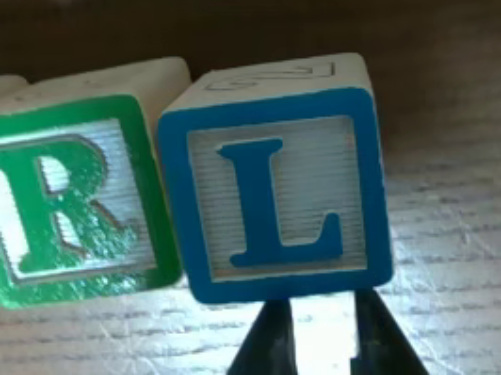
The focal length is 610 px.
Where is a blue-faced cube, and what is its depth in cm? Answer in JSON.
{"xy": [268, 132], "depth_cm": 8.3}
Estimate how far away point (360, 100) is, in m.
0.081
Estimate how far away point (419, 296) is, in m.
0.121
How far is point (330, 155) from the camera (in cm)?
8.4
